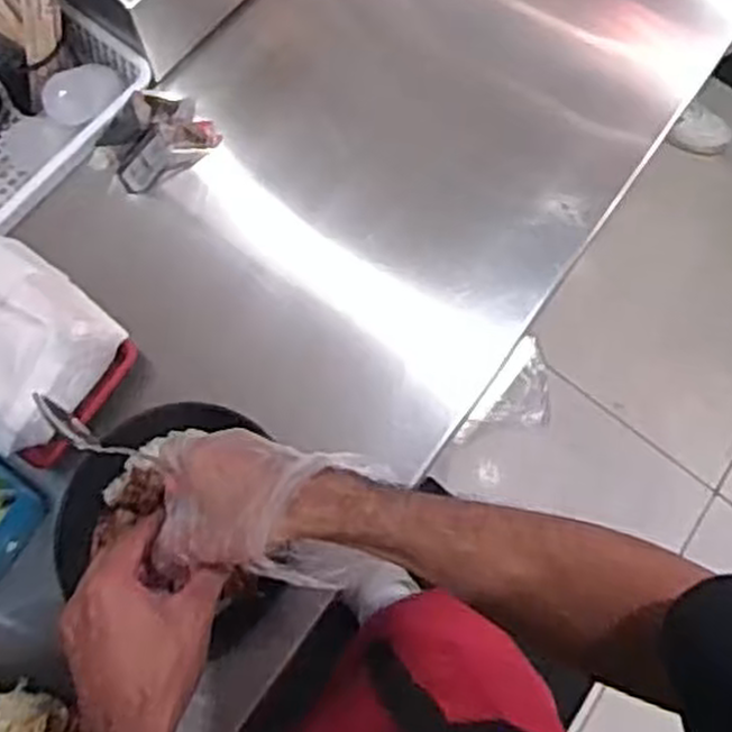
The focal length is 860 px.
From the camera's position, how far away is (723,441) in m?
1.659

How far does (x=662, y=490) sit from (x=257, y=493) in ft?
4.124

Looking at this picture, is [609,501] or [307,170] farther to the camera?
[609,501]

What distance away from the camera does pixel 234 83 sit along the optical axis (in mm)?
907

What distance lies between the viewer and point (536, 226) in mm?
855

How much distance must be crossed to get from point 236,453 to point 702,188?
1.250 m

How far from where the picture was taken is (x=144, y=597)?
0.582m

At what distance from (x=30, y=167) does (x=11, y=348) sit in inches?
9.12

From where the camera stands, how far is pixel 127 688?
1.830 feet

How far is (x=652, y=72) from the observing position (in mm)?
1330

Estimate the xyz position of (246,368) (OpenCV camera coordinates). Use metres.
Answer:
(-0.110, -0.004, 0.818)

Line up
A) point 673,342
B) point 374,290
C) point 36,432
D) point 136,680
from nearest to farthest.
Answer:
point 136,680 < point 36,432 < point 374,290 < point 673,342

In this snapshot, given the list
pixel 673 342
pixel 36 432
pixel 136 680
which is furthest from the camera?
pixel 673 342

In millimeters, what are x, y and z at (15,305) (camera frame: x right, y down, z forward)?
(-286, -54, 711)

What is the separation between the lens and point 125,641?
561mm

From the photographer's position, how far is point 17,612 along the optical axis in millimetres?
792

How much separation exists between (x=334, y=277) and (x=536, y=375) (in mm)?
386

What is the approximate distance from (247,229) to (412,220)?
0.556 ft

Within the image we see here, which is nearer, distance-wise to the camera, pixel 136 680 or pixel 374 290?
pixel 136 680

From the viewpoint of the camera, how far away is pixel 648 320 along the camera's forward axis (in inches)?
63.67

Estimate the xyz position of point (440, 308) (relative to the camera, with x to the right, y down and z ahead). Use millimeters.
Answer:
(73, -61, 842)

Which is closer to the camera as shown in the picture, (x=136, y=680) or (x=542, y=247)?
(x=136, y=680)

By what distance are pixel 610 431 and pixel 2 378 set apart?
47.21 inches
